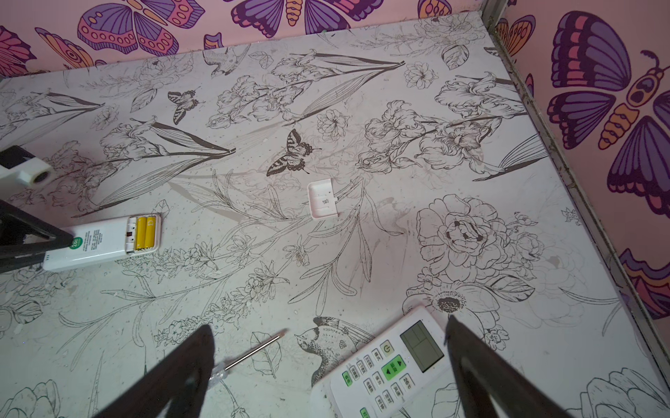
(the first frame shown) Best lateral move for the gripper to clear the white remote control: right.
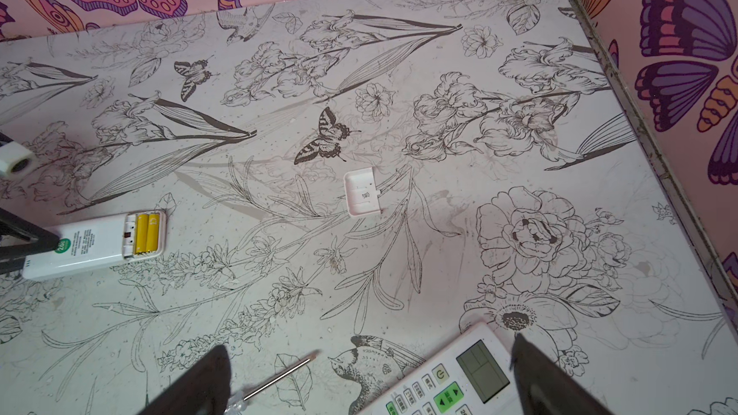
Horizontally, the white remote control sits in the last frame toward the left.
